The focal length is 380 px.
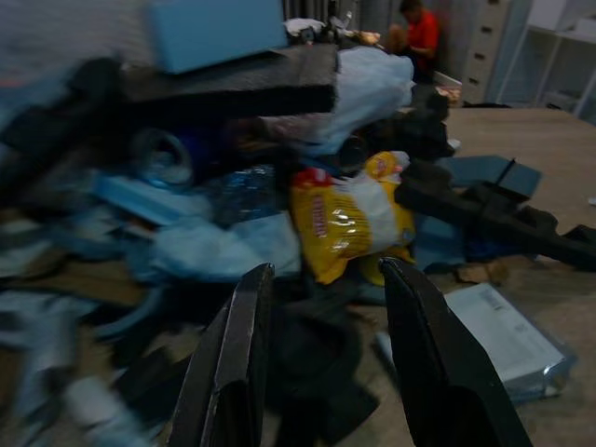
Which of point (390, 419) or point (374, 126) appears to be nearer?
point (390, 419)

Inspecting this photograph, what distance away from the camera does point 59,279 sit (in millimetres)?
259

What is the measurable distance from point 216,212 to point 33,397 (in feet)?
0.46

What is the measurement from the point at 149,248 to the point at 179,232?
0.03 meters

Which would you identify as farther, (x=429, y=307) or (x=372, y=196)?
(x=372, y=196)

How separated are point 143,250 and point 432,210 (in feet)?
0.66

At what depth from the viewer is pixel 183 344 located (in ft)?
0.79

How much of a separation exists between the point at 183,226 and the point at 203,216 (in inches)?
0.63

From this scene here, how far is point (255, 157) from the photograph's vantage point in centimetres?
30.9

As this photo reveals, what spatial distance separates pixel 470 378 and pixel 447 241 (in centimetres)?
23.9

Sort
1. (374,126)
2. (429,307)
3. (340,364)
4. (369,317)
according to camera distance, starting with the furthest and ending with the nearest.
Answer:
(374,126) > (369,317) > (340,364) > (429,307)

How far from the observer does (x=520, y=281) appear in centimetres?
29.6

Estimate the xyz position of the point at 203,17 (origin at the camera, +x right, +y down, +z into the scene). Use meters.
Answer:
(-0.068, -0.147, 0.279)

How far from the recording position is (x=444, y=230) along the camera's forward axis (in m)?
0.29

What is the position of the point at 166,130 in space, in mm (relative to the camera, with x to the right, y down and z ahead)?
(-92, -62, 271)

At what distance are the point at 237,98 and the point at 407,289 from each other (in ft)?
0.64

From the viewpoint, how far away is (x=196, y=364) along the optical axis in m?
0.07

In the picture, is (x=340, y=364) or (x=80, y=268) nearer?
(x=340, y=364)

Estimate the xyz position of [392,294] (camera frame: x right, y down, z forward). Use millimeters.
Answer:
(26, 20, 102)

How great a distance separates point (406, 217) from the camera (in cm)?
25.1

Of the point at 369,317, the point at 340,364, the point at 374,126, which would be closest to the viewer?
the point at 340,364

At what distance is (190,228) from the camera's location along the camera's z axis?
0.845ft

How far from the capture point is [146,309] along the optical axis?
25.1 centimetres
